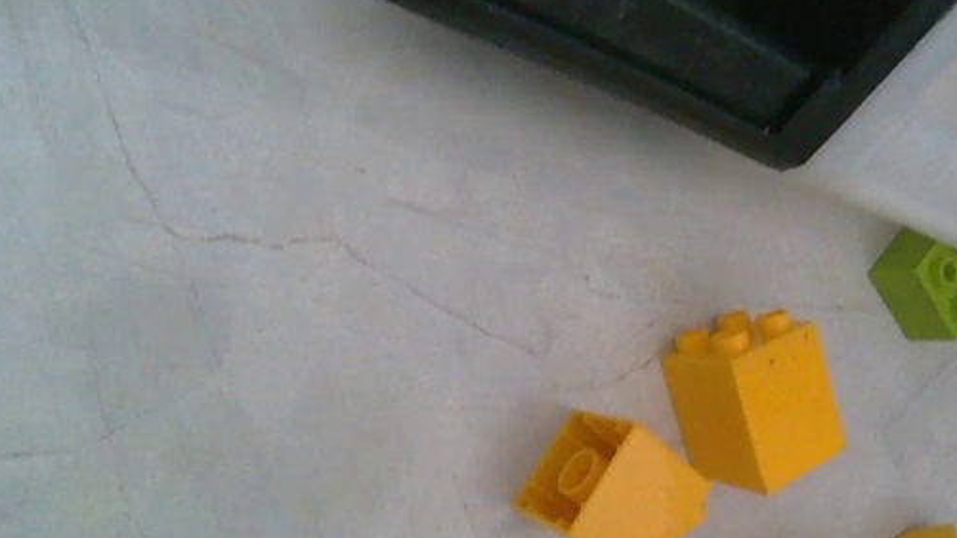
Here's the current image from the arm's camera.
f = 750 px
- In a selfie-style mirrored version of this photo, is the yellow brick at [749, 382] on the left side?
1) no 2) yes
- 2)
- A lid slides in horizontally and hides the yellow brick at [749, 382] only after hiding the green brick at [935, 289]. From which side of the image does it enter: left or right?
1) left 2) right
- 2)
